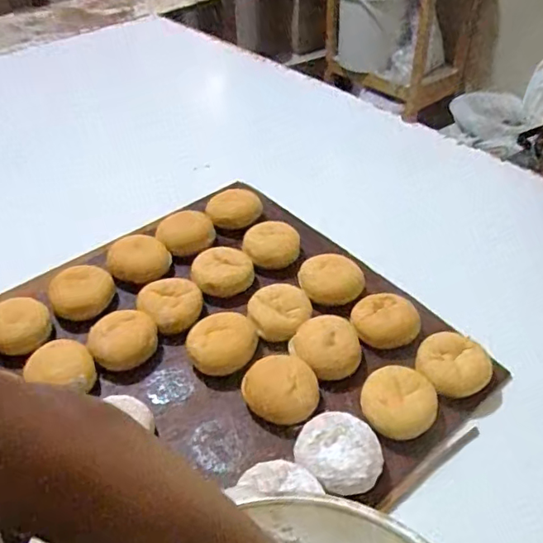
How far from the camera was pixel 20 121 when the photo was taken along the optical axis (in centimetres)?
146.4

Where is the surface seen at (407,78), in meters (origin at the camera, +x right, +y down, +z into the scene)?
(0.610, -0.867, 2.416)

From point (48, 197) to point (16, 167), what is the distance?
0.374 feet

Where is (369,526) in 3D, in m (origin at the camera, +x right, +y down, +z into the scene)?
(0.060, 0.156, 0.329)

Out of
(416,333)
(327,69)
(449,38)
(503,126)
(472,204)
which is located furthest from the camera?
(327,69)

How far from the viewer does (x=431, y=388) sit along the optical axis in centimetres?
62.4

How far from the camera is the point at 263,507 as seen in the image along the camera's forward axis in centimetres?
33.4

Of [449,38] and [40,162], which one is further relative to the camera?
[449,38]

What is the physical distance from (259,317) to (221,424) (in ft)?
0.516

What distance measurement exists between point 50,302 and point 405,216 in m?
0.770

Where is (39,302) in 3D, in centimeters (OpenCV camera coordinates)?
(-31.9, 4.3, 73.8)

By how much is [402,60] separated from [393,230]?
146.7cm

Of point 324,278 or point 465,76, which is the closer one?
point 324,278

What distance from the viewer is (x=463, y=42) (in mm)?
2294

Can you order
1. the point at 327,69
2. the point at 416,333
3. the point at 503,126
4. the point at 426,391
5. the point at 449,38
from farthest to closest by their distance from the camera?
the point at 327,69, the point at 449,38, the point at 503,126, the point at 416,333, the point at 426,391

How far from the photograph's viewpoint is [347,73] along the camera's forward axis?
249.3 cm

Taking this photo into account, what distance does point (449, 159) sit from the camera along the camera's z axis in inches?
43.91

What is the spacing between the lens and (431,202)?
45.38 inches

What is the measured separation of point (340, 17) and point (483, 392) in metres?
2.058

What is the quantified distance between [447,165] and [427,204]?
0.296 feet

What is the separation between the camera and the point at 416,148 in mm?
1150

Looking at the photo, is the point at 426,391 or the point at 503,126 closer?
the point at 426,391

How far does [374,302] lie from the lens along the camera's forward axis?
726 millimetres
